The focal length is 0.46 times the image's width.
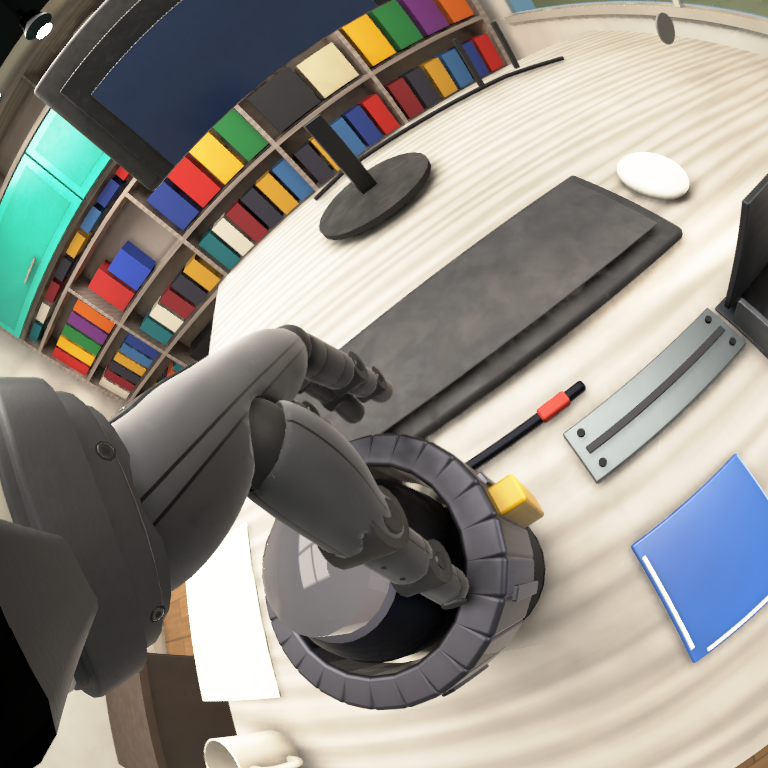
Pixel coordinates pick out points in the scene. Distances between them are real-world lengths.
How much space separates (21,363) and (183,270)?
1.640 m

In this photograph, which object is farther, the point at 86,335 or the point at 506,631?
the point at 86,335

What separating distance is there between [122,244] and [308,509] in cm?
267.0

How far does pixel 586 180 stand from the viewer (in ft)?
1.440

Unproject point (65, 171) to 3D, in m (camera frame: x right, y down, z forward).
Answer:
(-1.804, -1.204, 1.143)

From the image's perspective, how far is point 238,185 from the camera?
1.890m

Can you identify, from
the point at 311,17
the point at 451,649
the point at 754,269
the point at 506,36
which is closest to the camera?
the point at 451,649

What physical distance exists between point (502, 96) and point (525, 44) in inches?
63.02

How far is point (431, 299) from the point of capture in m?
0.463

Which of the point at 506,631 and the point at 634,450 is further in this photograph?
the point at 634,450

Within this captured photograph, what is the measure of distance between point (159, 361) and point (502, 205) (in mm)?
2609

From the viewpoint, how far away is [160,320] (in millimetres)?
2123

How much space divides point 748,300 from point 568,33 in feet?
6.970

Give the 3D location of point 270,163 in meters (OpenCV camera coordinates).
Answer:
(-0.723, -1.404, 1.863)

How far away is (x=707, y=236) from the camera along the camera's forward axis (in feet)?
0.928

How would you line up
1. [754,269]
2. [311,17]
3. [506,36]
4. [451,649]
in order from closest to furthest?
[451,649] < [754,269] < [311,17] < [506,36]

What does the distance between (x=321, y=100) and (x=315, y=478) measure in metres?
2.409

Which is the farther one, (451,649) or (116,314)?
(116,314)

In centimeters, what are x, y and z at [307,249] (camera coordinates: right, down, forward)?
(-20.1, -35.4, 86.7)

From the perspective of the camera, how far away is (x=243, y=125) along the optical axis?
1.494 metres

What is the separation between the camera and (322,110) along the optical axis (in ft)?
5.096

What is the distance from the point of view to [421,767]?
0.200 m

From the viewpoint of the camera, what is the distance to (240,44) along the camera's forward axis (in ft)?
1.370
